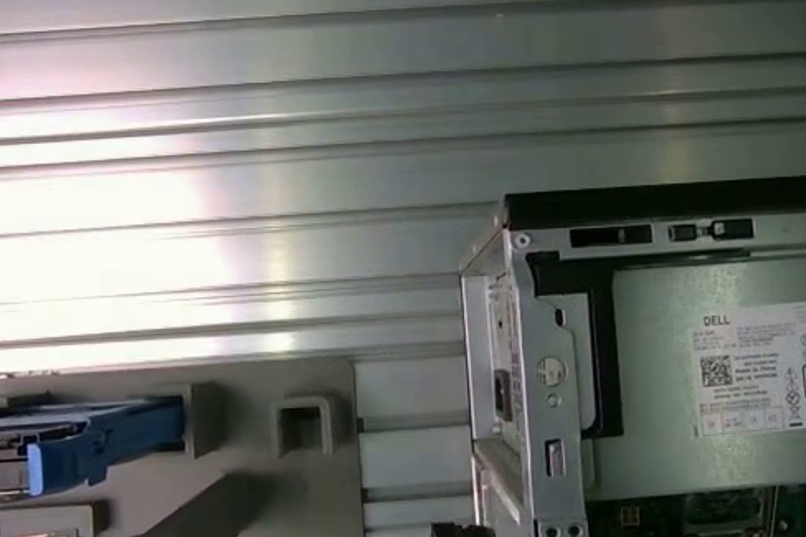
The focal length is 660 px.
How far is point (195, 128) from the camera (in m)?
0.38
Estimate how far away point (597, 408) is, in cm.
20.6
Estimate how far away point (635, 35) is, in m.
0.39
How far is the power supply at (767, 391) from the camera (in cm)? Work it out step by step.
Actual size ≈ 7.5 cm
Edge pixels: (756, 260), (775, 484)
Size in the image = √((775 - 756)² + (484 - 260)²) = 225 px
Depth = focal length · actual size / size in the image = 660 · 7.5 / 225 = 22.0 cm
